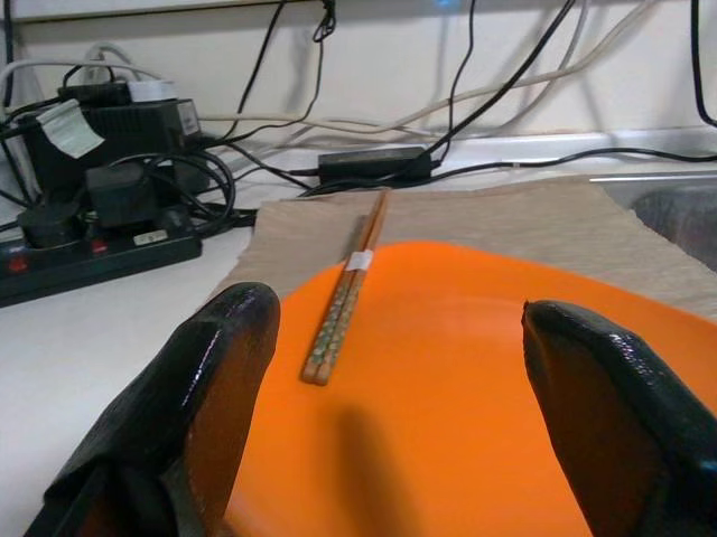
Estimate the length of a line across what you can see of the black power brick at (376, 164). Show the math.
Real span ≈ 13.5 cm
Opposite edges: (318, 167), (431, 163)
Span in the image = √((431 − 318)² + (167 − 163)²) = 113 px
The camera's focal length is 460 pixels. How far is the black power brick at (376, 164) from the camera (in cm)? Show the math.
Depth = focal length × real span / span in the image = 460 × 13.5 / 113 = 55.0 cm
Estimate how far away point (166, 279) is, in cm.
36.7
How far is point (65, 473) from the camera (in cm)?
5.7
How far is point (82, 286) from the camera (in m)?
0.363
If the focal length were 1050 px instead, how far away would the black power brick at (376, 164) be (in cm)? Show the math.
Depth = focal length × real span / span in the image = 1050 × 13.5 / 113 = 125.4 cm
